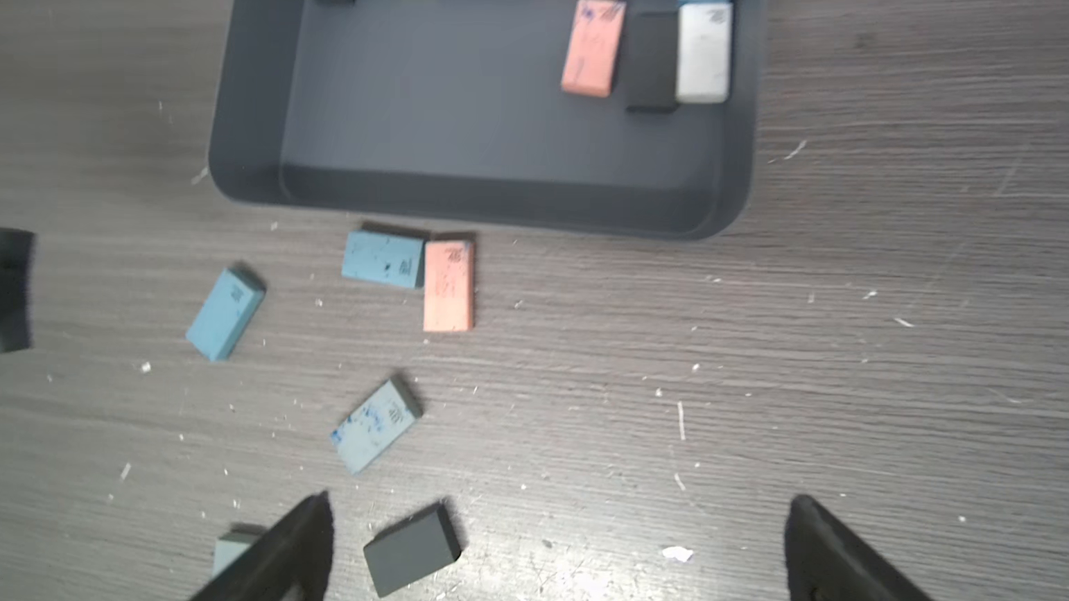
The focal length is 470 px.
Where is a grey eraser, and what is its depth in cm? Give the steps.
Location: (412, 548)
Edge pixels: (369, 570), (455, 527)
Apparent span = sqrt((455 - 369)**2 + (570 - 527)**2) = 96 px
Real span ~ 4.7 cm
Depth = focal length * real span / apparent span = 470 * 4.7 / 96 = 23.0 cm
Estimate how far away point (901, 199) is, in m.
0.221
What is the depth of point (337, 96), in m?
0.275
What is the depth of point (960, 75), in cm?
22.3
